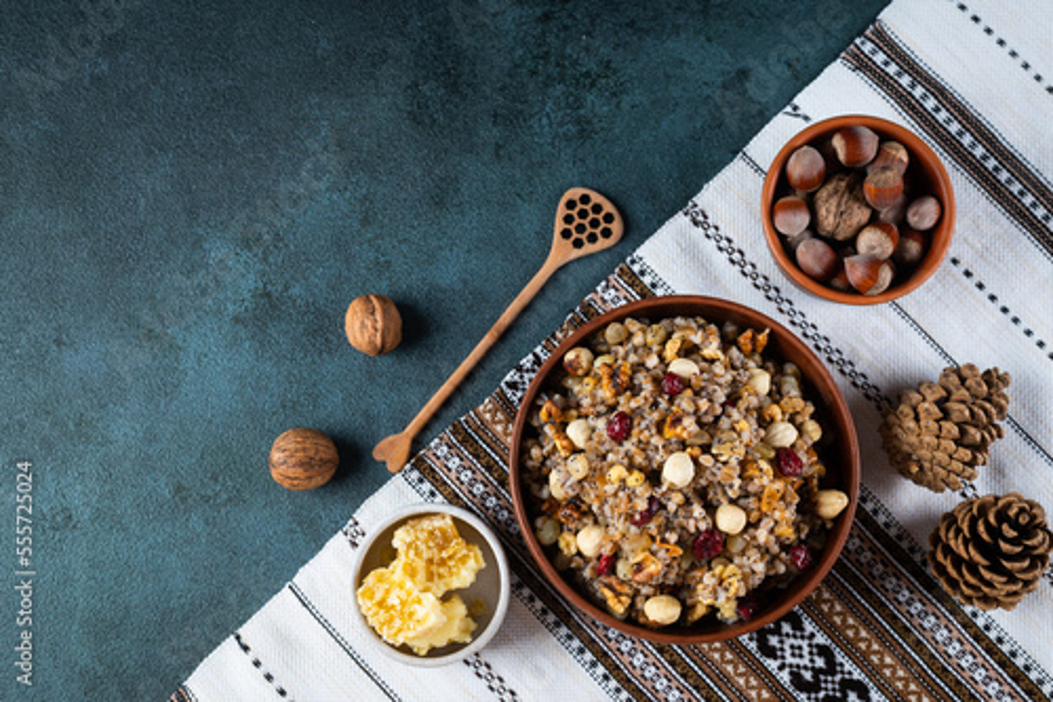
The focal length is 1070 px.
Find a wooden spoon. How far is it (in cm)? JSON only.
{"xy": [567, 245], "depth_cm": 66.2}
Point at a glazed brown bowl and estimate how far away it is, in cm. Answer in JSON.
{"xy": [830, 456], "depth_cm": 59.3}
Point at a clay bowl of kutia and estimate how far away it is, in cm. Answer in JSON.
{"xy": [662, 477], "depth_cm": 55.2}
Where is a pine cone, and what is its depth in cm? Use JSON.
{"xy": [946, 426], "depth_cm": 58.7}
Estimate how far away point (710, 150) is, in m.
0.665
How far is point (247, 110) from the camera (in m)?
0.684
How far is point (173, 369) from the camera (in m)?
0.681
